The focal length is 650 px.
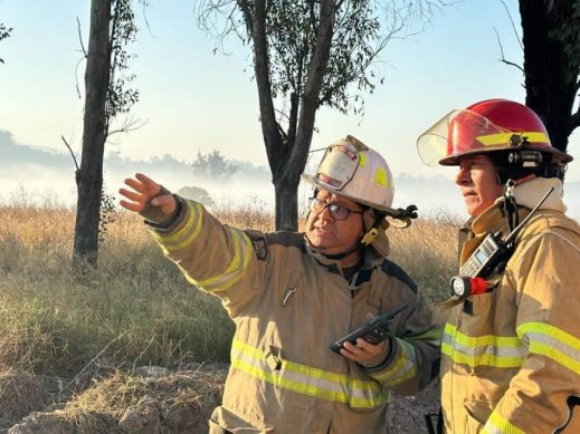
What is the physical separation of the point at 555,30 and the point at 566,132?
881mm

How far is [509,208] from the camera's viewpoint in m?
1.94

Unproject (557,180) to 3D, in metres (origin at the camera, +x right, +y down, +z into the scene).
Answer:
(0.82, -0.11, 2.01)

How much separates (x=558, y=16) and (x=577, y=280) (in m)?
4.67

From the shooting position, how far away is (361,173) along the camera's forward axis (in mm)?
2662

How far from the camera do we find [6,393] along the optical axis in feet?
14.2

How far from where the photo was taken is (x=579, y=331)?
1.65 metres

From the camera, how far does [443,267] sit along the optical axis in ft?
29.0

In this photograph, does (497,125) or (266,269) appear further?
(266,269)

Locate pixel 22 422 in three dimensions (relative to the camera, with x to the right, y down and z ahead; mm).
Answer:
(-1572, 1210, 3862)

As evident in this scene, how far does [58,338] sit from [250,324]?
3.16 metres

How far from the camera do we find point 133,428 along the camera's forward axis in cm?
398

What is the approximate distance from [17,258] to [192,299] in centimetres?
375

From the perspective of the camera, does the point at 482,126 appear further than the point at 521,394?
Yes

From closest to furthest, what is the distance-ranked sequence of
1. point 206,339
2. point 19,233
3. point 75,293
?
point 206,339, point 75,293, point 19,233

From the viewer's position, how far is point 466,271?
78.5 inches

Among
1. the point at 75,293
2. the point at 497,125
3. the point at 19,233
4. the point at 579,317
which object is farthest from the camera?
the point at 19,233

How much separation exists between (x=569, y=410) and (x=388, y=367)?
78 cm

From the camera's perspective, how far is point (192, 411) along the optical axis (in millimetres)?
4200

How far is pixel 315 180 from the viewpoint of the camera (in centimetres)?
269

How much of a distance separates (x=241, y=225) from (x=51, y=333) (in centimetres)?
793

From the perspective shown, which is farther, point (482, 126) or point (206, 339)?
point (206, 339)

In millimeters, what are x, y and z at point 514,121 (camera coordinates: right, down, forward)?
(727, -311, 2112)
